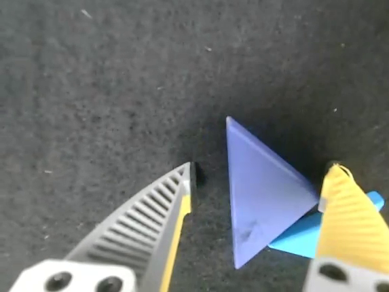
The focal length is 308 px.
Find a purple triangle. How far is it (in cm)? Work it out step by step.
Location: (262, 200)
Edge pixels: (229, 192), (312, 188)
Size in the image = √((312 - 229)² + (192 - 188)²) = 83 px
True size ≈ 3.1 cm
Distance = focal length × true size / size in the image = 308 × 3.1 / 83 = 11.5 cm
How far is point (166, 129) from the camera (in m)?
0.106
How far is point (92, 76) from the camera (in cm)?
9.8
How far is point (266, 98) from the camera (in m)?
0.102
